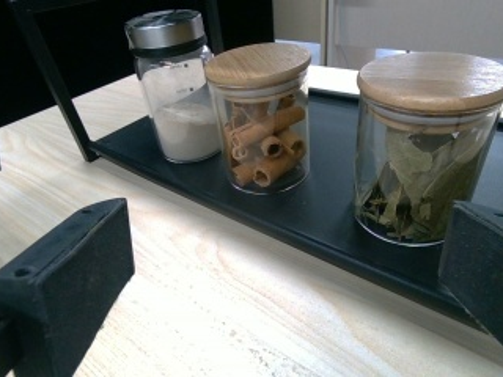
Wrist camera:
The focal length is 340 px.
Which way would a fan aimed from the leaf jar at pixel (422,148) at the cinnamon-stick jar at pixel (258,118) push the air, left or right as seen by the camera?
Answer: left
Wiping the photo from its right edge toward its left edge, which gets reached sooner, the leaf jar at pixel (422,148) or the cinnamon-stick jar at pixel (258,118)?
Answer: the leaf jar
